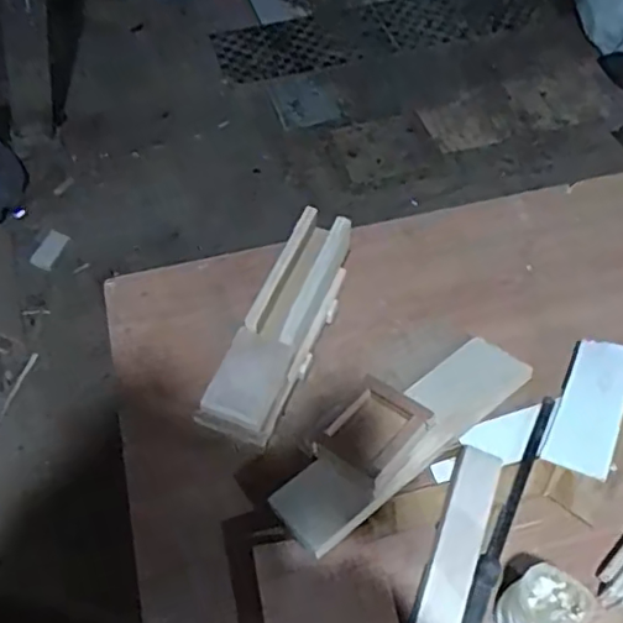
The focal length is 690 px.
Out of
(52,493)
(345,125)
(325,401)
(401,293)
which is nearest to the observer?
(325,401)

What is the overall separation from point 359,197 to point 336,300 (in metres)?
1.264

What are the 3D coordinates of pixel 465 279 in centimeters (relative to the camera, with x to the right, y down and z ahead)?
(19.9, -4.1, 90.6)

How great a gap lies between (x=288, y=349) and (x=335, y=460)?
0.138 m

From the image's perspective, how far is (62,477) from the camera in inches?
61.39

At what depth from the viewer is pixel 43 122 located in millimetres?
2253

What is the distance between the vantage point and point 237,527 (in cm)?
74.2

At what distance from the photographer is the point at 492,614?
0.670 meters

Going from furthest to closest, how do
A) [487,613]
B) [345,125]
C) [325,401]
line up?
[345,125] → [325,401] → [487,613]

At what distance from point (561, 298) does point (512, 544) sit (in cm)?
33.2

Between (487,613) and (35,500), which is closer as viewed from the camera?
(487,613)

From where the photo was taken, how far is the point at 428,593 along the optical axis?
2.171 ft

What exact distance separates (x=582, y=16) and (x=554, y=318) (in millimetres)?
1876

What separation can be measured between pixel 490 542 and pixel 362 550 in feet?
0.421

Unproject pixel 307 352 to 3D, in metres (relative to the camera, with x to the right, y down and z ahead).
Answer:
(-0.005, 0.049, 0.813)

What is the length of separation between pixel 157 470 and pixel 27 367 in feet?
3.672

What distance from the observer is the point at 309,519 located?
0.691 metres

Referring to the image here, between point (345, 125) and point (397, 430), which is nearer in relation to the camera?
point (397, 430)

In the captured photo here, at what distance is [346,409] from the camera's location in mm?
749

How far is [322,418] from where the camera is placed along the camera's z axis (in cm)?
75.5

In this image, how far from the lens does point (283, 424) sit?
0.792 metres

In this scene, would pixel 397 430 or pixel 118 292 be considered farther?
pixel 118 292

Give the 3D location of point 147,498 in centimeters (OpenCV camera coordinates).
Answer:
(-17.8, 20.3, 74.0)
